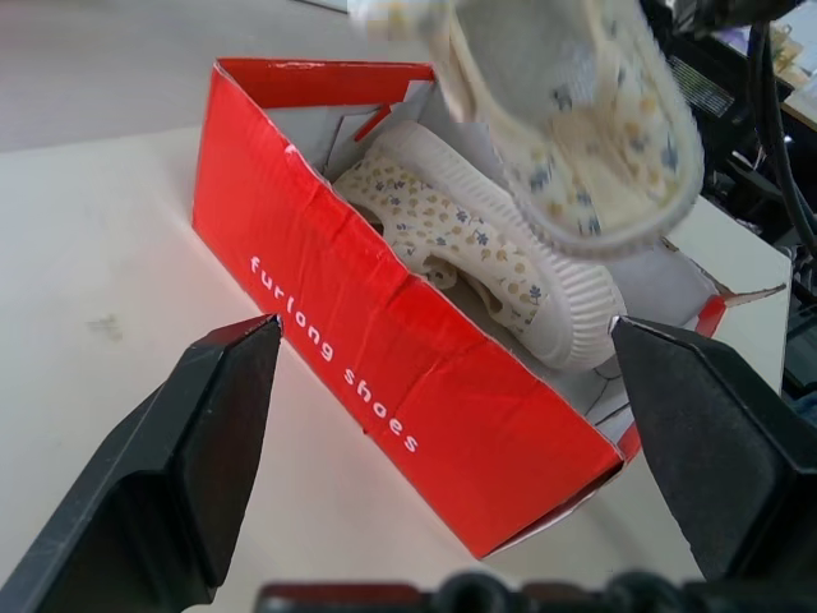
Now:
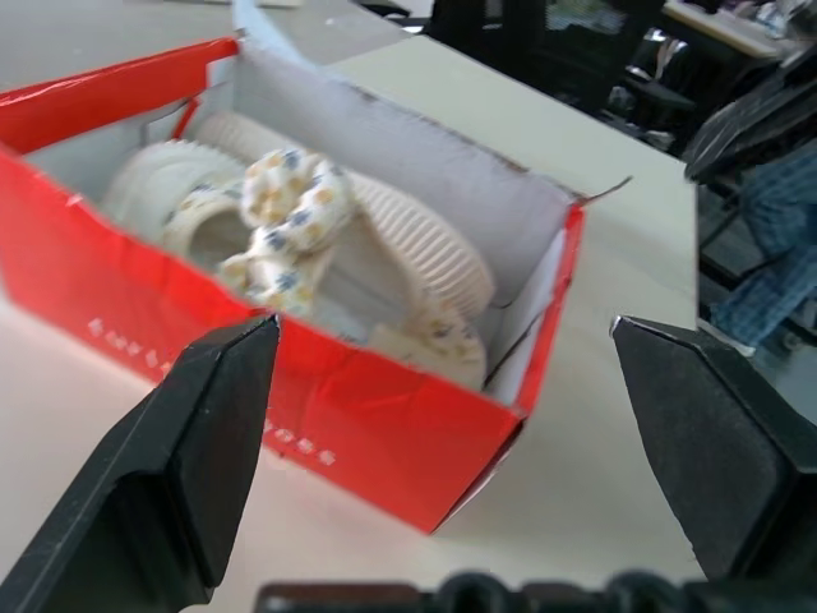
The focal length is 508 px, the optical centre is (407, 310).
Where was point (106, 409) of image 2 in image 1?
hidden
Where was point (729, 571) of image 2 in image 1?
on the gripper
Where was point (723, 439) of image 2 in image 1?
on the gripper
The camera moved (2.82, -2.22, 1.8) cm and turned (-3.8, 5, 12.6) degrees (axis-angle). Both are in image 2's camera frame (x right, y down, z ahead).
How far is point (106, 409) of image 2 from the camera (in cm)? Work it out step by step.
Same point in image 1: hidden, so can't triangulate
Estimated depth: about 17.2 cm
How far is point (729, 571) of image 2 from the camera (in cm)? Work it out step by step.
Same point in image 1: it moves with the camera, so can't triangulate
Estimated depth: about 6.7 cm
